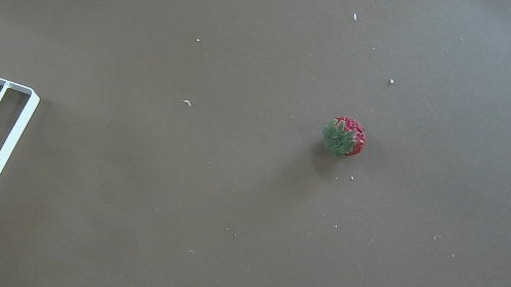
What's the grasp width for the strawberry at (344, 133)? 3.1 centimeters
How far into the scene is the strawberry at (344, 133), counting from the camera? 36.4 centimeters
